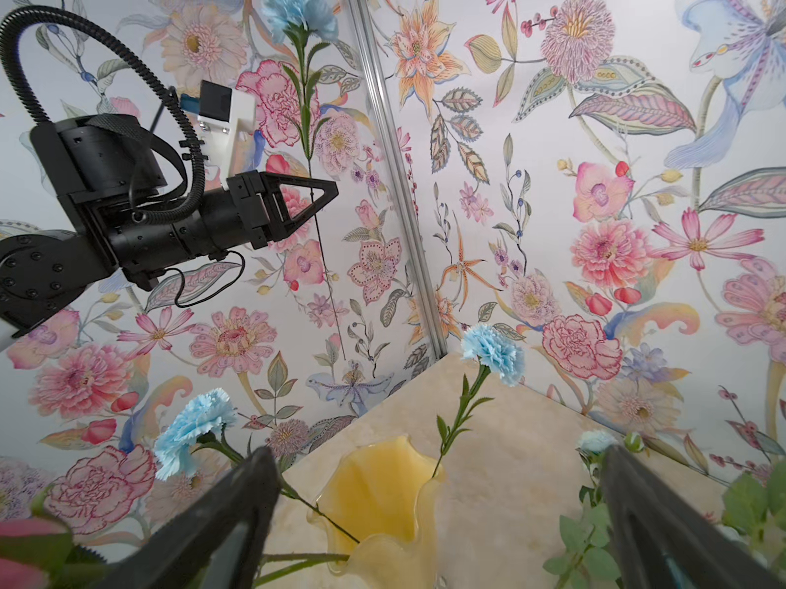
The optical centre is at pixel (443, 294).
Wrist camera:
Find x, y, z, in centimeters, such that the blue carnation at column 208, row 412 is at the fingertip point plus (x, y, z) along the camera axes x right, y down, z forward. [-20.8, 5.9, 20.2]
Find the displacement vector from the gripper fingertips to the vase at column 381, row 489, in centimeters, with components along the camera axes, x right, y down, z forward. [-7.3, 19.7, 32.6]
